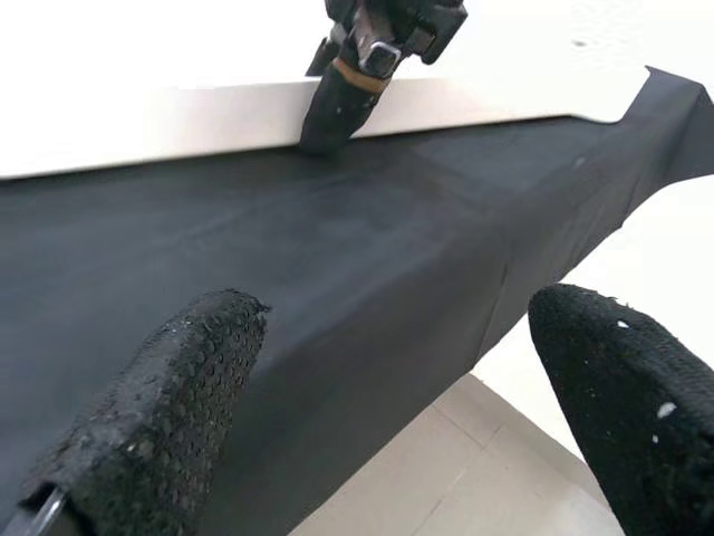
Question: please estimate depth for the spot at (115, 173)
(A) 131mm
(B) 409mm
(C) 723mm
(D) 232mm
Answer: (D)

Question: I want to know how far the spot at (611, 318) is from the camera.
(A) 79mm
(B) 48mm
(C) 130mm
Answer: (A)

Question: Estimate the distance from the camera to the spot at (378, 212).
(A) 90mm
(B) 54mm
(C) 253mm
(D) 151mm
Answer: (C)

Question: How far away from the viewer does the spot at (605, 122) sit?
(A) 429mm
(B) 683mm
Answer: (A)

